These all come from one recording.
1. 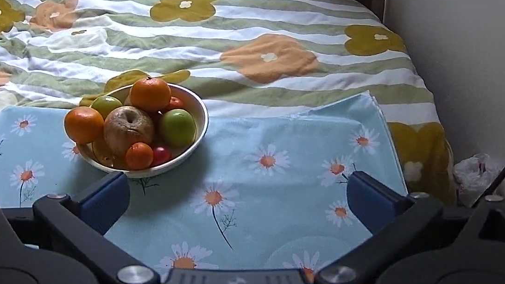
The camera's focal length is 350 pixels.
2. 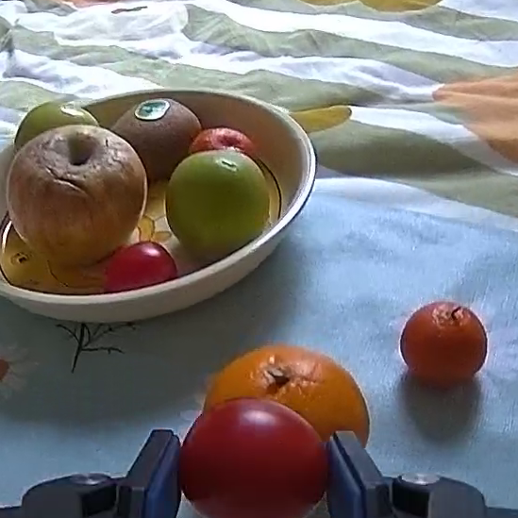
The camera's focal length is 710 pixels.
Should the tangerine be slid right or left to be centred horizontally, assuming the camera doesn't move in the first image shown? right
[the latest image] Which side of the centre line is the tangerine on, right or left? right
